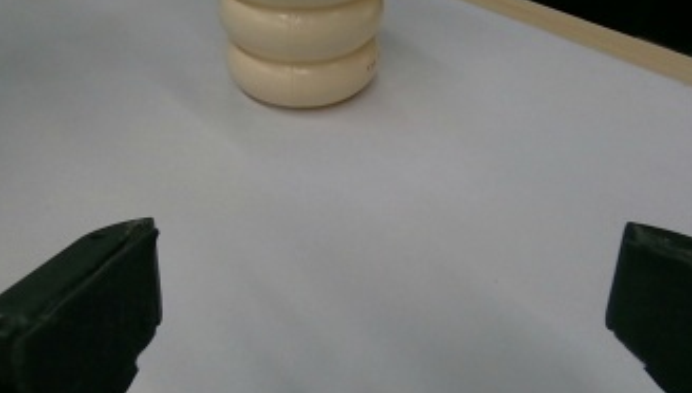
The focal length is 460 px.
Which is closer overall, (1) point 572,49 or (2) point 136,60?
(2) point 136,60

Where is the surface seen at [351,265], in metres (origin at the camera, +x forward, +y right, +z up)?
(0.214, 0.002, -0.032)

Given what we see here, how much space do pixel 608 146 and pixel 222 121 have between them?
9.33 inches

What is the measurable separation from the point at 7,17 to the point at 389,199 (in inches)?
14.55

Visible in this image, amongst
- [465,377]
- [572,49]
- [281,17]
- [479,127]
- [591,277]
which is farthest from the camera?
[572,49]

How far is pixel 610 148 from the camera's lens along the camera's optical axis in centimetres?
27.8

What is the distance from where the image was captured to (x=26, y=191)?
242 millimetres

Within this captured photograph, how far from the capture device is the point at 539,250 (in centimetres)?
22.2

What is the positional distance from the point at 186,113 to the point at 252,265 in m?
0.130

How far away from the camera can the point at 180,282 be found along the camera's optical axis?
205 mm

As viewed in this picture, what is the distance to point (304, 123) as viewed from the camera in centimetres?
28.7

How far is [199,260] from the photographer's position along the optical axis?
8.42 inches

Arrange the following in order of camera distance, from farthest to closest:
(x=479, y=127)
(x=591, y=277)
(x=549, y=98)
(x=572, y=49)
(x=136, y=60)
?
1. (x=572, y=49)
2. (x=136, y=60)
3. (x=549, y=98)
4. (x=479, y=127)
5. (x=591, y=277)

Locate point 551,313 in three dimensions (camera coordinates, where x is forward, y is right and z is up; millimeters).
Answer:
(197, 88, -50)

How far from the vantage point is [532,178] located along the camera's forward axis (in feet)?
0.847

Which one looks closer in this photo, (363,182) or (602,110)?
(363,182)

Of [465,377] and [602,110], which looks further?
[602,110]

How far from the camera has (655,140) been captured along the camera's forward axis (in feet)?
0.935

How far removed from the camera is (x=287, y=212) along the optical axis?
236mm

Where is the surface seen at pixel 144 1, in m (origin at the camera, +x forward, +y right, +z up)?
(0.406, -0.180, 0.175)

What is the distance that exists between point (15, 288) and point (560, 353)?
7.36 inches

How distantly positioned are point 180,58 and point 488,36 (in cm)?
24.2

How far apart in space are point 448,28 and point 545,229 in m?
0.214
